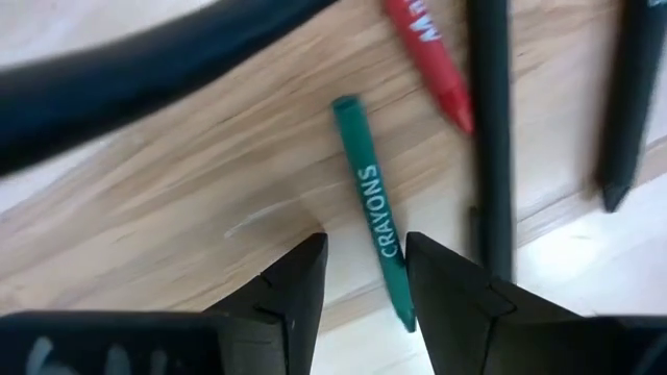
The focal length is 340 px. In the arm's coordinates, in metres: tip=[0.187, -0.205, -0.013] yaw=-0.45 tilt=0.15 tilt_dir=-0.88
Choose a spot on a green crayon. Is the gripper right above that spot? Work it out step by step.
Green crayon: pixel (371, 203)
Going straight down, the gripper lands at: (367, 249)
Offset right in the image ≈ 0.000 m
Offset up in the image ≈ 0.019 m
Image right, in the arm's axes = (cos(yaw), sin(yaw)) = (cos(-0.45), sin(-0.45)) = (0.900, -0.435)
Image up, in the arm's axes = (-sin(yaw), cos(yaw)) = (0.435, 0.900)
Move = offset right × image right + offset up × image up = 0.000 × (0.900, -0.435) + 0.019 × (0.435, 0.900) = (0.008, 0.017) m
Target = tip + move = (0.187, -0.205) + (0.008, 0.017) = (0.195, -0.188) m
Distance to move = √(0.008² + 0.017²) = 0.019 m
Lined up (within 0.02 m)? 0.019 < 0.02, so yes
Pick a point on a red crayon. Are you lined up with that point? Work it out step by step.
Red crayon: pixel (427, 57)
Going straight down, the gripper lands at: (367, 249)
Offset right in the image ≈ 0.013 m
Offset up in the image ≈ 0.058 m
Image right, in the arm's axes = (cos(yaw), sin(yaw)) = (cos(-0.45), sin(-0.45)) = (0.900, -0.435)
Image up, in the arm's axes = (-sin(yaw), cos(yaw)) = (0.435, 0.900)
Move = offset right × image right + offset up × image up = 0.013 × (0.900, -0.435) + 0.058 × (0.435, 0.900) = (0.037, 0.047) m
Target = tip + move = (0.187, -0.205) + (0.037, 0.047) = (0.224, -0.158) m
Distance to move = √(0.037² + 0.047²) = 0.060 m
Lined up (within 0.02 m)? 0.060 ≥ 0.02, so no
